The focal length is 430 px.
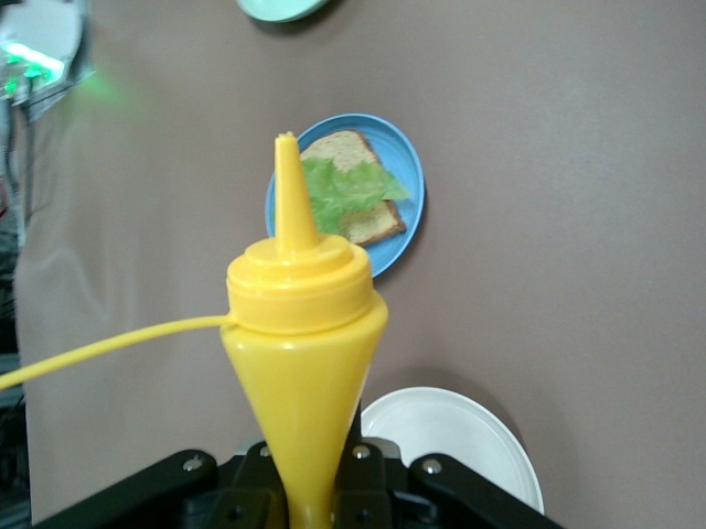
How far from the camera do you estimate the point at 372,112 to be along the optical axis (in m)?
0.49

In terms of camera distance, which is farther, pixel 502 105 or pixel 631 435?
pixel 502 105

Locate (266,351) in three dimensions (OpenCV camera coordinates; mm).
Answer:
(-21, 20, 99)

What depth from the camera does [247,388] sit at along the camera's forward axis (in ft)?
0.35

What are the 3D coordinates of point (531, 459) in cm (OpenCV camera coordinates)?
(16.1, 17.7, 38.8)

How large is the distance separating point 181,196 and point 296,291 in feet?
1.89

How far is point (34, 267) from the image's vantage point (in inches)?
29.80

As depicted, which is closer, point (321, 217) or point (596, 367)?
point (596, 367)

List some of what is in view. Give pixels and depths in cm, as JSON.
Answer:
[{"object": "yellow squeeze bottle", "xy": [302, 330], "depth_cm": 10.0}]

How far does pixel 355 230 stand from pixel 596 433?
0.965ft

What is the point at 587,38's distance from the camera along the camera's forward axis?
0.40 m

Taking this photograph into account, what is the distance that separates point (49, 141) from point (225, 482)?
0.89 meters

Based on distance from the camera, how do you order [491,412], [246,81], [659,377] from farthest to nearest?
[246,81]
[491,412]
[659,377]

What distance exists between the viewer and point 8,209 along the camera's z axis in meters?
0.81

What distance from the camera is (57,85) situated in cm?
77.5

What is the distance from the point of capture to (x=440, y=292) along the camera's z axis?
43.8 centimetres

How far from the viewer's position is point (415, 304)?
448mm

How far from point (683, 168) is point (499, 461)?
0.992 feet
